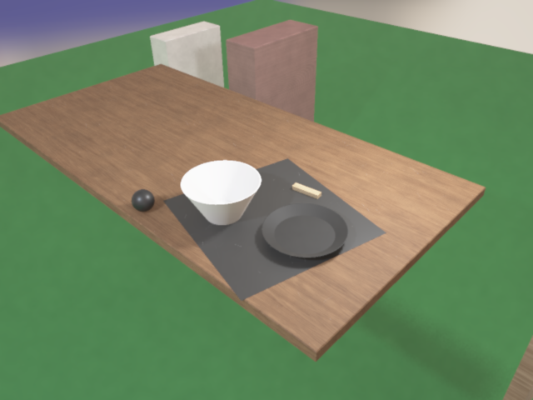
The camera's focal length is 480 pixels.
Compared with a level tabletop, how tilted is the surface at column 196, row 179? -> approximately 63°
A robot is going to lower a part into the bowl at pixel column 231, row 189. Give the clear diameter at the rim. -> approximately 18.5 cm
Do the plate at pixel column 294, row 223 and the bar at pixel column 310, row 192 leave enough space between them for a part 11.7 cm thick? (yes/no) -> no
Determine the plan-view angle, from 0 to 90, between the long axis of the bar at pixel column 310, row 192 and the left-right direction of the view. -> approximately 36°
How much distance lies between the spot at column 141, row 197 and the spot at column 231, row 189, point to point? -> approximately 22.0 cm
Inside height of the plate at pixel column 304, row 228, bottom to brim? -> approximately 1.7 cm
